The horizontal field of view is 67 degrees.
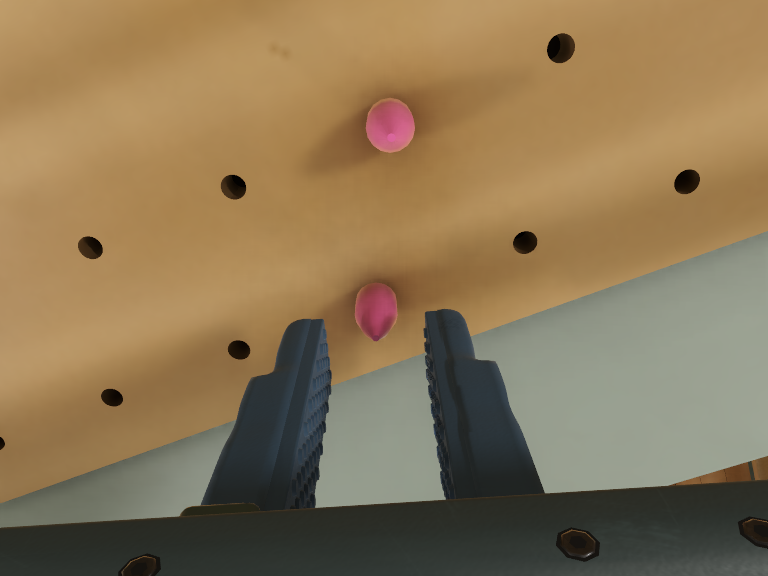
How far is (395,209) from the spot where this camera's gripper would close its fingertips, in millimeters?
42

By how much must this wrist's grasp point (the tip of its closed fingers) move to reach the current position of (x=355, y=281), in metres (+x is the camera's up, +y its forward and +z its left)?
(0.018, 0.023, 0.007)

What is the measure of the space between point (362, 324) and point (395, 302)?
0.050ft

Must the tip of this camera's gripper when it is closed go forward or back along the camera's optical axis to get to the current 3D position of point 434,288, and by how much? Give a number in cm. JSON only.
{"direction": "forward", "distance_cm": 2.4}

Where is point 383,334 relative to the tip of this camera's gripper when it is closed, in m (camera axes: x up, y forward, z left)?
(0.003, 0.004, -0.002)

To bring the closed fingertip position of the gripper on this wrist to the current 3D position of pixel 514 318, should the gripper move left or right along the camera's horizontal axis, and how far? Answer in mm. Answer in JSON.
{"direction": "right", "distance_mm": 45}

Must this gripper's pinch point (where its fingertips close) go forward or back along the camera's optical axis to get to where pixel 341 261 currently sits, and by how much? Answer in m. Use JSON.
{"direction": "forward", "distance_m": 0.020}

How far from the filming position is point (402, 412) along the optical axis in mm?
229

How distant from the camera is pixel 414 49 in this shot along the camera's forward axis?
0.517ft

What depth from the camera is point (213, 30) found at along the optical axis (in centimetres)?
15.5

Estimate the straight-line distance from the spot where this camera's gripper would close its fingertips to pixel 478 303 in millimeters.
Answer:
44

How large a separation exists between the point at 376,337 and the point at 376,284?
23mm

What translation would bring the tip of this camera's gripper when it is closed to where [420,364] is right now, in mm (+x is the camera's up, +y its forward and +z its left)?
(-13, 57, -16)

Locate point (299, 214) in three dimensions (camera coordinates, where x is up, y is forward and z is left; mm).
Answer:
(22, 177, 26)

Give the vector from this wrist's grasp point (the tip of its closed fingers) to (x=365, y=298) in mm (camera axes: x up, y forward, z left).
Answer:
(13, 13, 4)

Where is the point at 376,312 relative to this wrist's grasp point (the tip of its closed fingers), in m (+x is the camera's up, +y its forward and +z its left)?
(0.009, 0.007, 0.000)

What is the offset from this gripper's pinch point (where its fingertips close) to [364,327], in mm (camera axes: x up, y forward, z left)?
(5, 6, 4)

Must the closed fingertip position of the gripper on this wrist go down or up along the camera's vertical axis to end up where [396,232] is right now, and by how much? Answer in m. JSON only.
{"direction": "up", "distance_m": 0.033}

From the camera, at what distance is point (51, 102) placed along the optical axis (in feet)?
0.534

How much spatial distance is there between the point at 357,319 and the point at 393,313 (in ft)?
0.036
